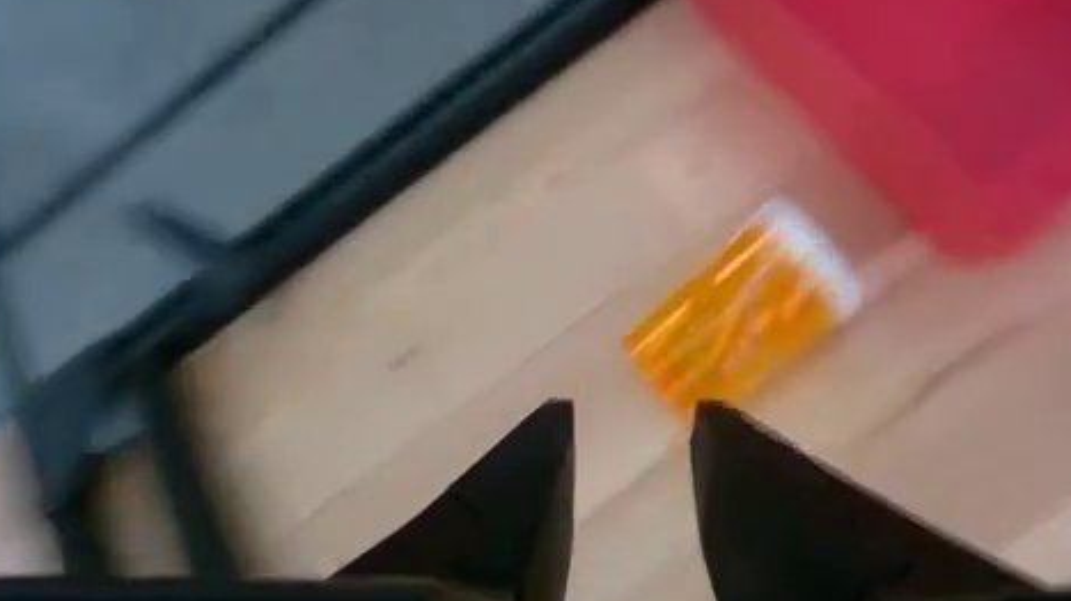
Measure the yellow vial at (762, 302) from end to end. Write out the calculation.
Physical size ≈ 7.4 cm
Edge pixels: (664, 395), (827, 241)
Size in the image = √((827 - 664)² + (395 - 241)²) = 224 px
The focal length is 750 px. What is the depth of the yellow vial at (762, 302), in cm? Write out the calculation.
Depth = focal length × physical size / size in the image = 750 × 7.4 / 224 = 24.8 cm
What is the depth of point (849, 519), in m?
0.07
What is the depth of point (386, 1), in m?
1.38
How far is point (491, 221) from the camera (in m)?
0.29
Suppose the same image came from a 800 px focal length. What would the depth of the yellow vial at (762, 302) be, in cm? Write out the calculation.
Depth = focal length × physical size / size in the image = 800 × 7.4 / 224 = 26.4 cm
